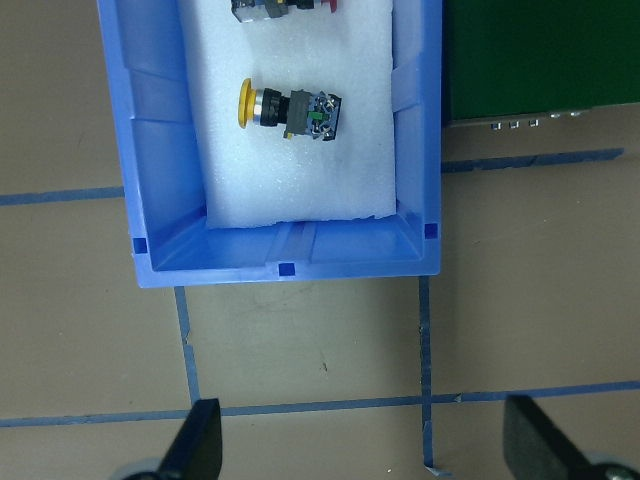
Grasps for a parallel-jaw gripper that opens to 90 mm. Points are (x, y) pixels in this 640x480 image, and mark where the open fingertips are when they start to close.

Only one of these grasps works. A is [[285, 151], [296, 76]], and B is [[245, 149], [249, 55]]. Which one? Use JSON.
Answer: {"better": "B", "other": "blocked"}

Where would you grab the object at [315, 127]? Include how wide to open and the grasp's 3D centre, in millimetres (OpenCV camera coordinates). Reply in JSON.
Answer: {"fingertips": [[238, 89], [345, 115]], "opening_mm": 90, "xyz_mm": [-26, -112, 378]}

